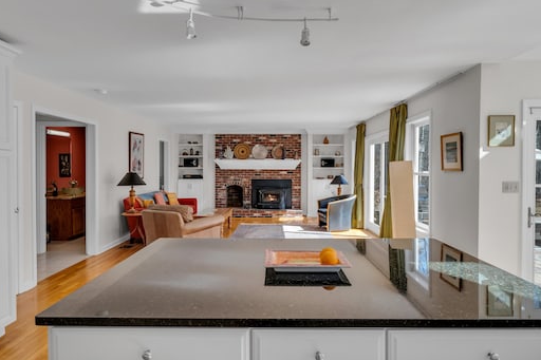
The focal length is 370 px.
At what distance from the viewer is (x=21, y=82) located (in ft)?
12.8

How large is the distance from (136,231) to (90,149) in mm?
1697

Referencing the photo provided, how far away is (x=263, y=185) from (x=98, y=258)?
5.20 m

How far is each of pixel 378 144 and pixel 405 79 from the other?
11.8 ft

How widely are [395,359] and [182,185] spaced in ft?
30.0

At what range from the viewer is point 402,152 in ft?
18.2

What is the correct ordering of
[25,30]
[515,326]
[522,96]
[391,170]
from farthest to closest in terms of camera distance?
[391,170]
[522,96]
[25,30]
[515,326]

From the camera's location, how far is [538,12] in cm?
236

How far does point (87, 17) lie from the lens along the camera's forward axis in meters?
2.44

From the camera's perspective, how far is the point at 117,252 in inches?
227

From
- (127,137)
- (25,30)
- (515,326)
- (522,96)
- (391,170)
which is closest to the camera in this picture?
(515,326)

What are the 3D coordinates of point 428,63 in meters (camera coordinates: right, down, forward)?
(1.50, -1.11, 3.52)

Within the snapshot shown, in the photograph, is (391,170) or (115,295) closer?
(115,295)

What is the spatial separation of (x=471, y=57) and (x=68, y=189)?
6491 millimetres

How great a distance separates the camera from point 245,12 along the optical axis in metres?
2.33

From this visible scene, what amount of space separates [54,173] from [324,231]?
17.7ft

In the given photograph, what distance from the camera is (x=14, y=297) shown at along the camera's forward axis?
10.0ft

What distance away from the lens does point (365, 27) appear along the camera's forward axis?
8.55 ft

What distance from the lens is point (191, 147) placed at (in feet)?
33.5

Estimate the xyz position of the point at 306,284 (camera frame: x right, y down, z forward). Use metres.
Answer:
(0.15, 0.42, 1.51)

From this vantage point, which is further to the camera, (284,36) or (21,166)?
(21,166)

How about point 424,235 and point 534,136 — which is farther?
point 424,235

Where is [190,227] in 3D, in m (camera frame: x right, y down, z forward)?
(-1.11, 0.66, 5.21)
